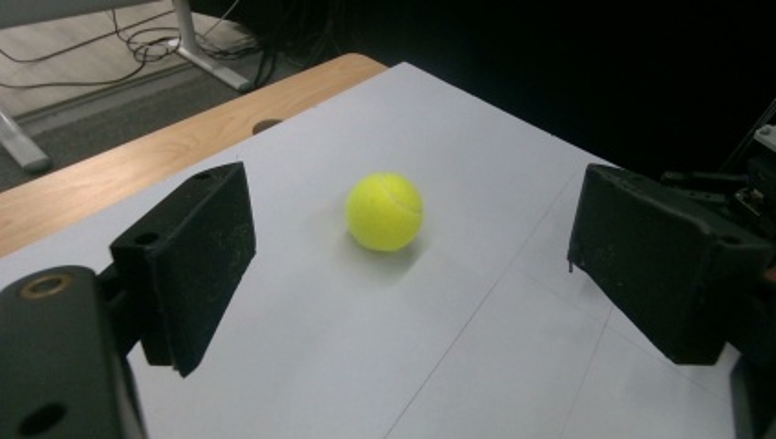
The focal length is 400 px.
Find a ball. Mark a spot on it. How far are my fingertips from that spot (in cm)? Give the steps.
Where the fingertips would meet: at (405, 202), depth ~ 10.8 cm
Ball: at (385, 214), depth ~ 31.3 cm
Forward = object depth - fingertip depth = 31.3 - 10.8 = 20.5 cm
Right of the fingertips ~ -0.7 cm
Down from the fingertips ~ 0.1 cm
Distance = sqrt(forward**2 + right**2 + down**2) = sqrt(20.5**2 + (-0.7)**2 + 0.1**2) = 20.5 cm
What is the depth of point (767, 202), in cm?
29.4
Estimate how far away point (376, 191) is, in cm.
31.6
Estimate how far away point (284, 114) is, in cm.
51.6
